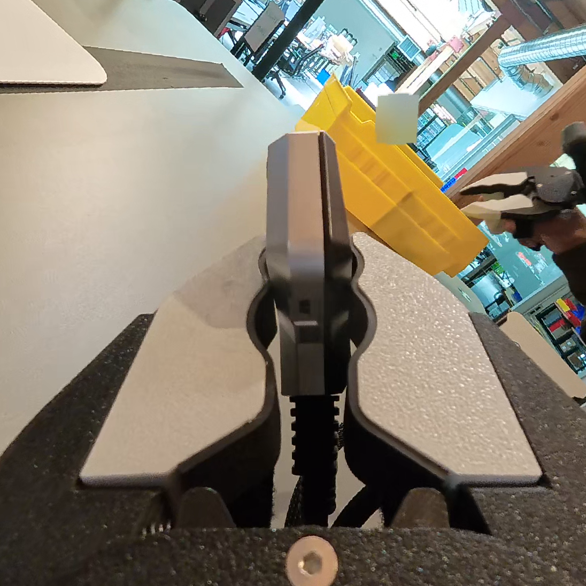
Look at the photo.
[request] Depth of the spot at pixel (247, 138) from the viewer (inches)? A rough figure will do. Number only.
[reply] 19
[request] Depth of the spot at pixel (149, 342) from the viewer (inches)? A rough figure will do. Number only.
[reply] 3
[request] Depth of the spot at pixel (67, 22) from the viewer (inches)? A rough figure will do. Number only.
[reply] 14
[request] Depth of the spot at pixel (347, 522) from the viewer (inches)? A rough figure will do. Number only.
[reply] 8
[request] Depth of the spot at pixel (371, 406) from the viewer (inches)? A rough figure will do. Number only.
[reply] 3
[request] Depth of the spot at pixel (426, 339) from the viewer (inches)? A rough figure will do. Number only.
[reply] 3
